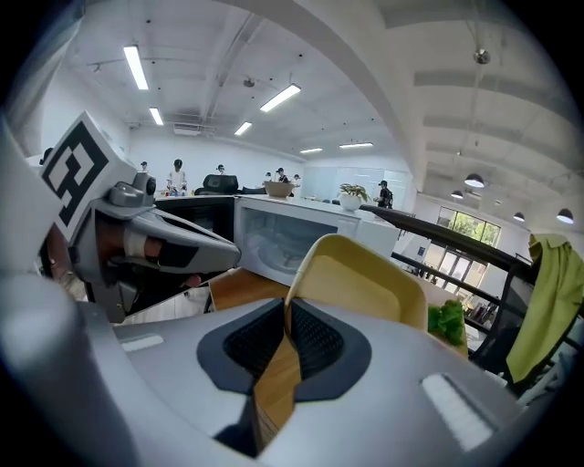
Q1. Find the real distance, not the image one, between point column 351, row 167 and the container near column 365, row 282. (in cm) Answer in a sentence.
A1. I get 576 cm.

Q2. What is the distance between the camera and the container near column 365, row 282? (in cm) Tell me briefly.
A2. Approximately 15 cm.

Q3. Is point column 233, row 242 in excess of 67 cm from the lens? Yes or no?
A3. no

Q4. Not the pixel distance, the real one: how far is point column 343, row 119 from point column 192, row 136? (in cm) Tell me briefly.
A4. Close to 516 cm.

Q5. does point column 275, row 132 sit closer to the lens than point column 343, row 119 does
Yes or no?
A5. no

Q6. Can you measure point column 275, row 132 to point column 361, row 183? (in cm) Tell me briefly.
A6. Close to 397 cm.

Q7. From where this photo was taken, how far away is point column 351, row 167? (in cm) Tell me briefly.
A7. Looks like 482 cm.

